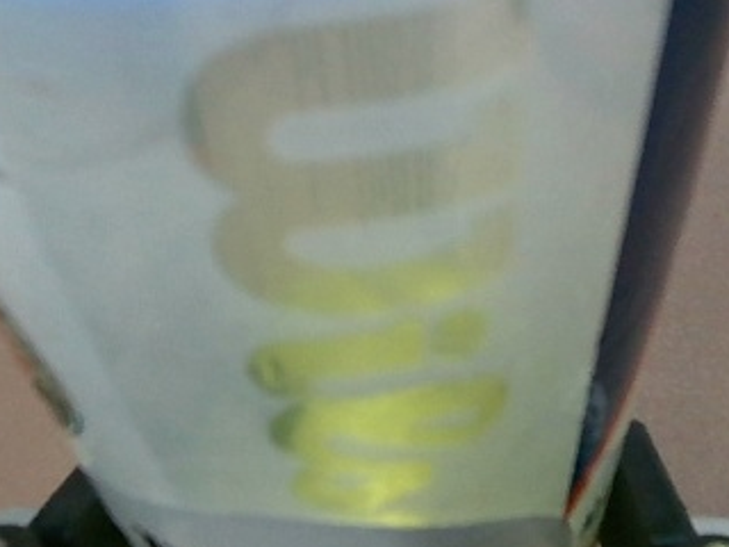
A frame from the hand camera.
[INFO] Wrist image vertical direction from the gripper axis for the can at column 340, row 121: Up
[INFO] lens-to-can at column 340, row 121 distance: 0.067 metres
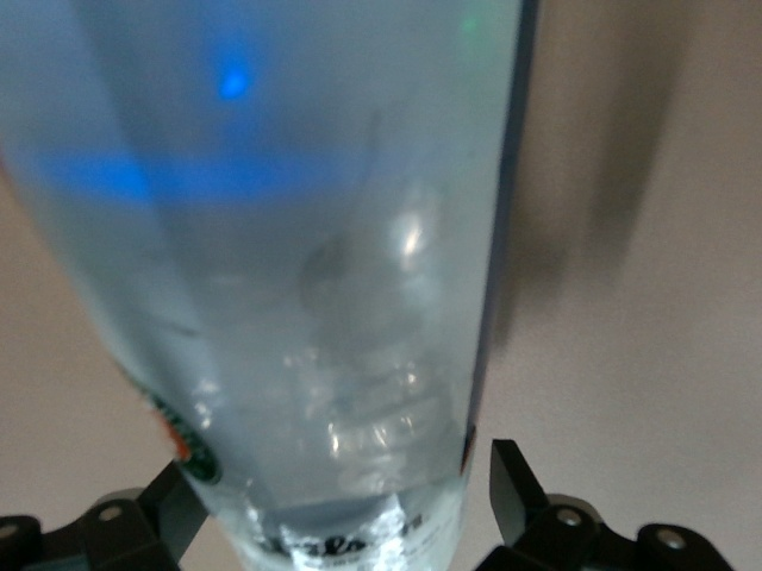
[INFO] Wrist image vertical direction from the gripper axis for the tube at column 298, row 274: Up
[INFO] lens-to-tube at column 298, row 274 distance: 0.107 metres
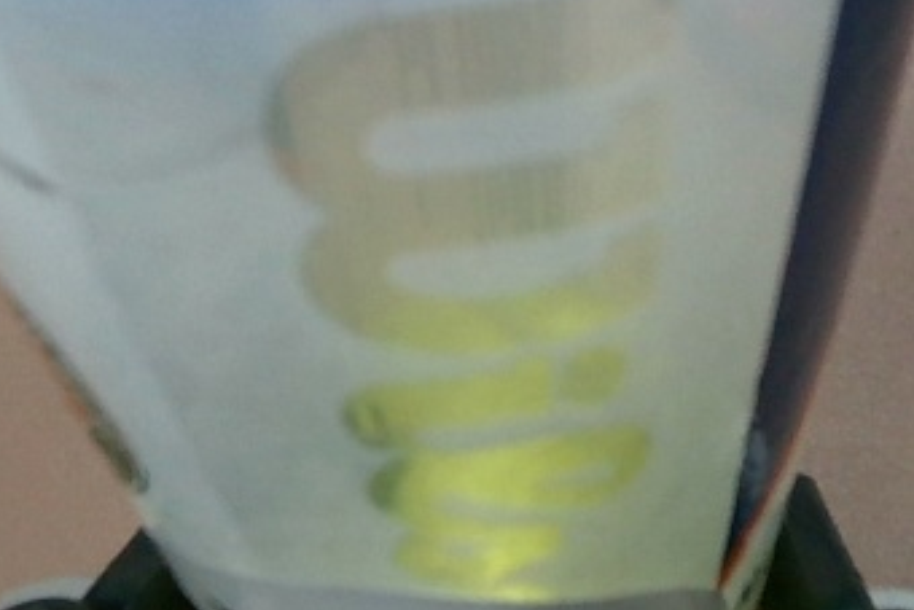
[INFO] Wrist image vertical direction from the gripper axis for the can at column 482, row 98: Up
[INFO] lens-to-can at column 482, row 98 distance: 0.068 metres
